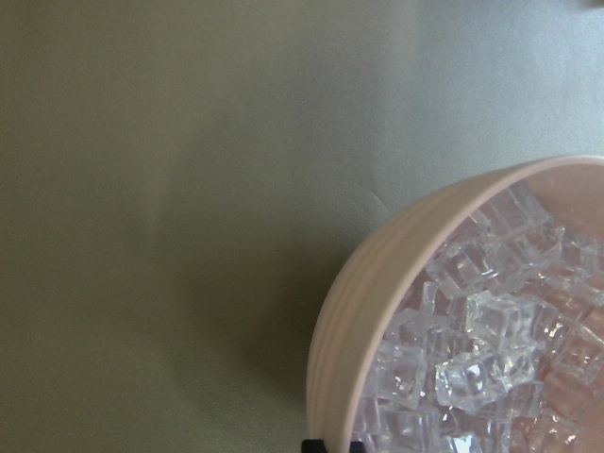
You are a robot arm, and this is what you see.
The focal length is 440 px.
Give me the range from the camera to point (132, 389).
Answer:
19.8 centimeters
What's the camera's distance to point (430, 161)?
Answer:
26.6 centimeters
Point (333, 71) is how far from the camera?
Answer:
23.0 centimeters
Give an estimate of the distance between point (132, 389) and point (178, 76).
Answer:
14.2 centimeters
